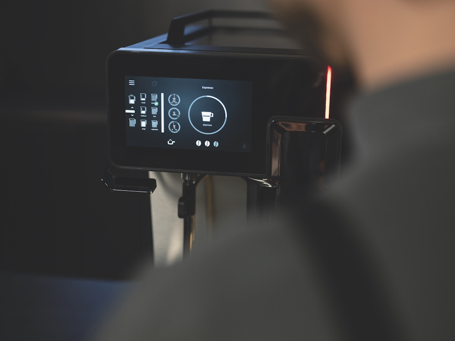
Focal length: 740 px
Could you tell me the width of the black espresso machine housing? Answer: About 31.3 centimetres
The screen bezel: how long? Answer: About 23.6 centimetres
how big is the red led light strip lengthwise Answer: About 7.2 centimetres
Looking at this photo, what's the depth of the black espresso machine housing? Answer: About 103.3 centimetres
